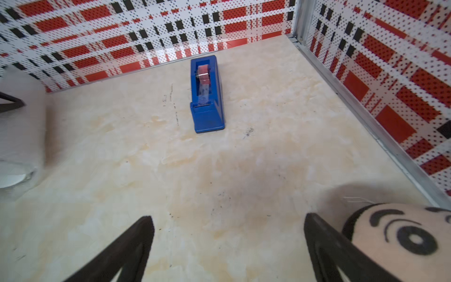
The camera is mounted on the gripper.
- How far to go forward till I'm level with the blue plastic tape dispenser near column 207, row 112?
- 21 centimeters
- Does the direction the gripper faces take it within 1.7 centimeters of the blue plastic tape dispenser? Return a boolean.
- False
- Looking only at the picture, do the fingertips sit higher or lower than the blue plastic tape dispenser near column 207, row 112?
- Lower
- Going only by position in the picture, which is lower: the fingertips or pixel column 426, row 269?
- Pixel column 426, row 269
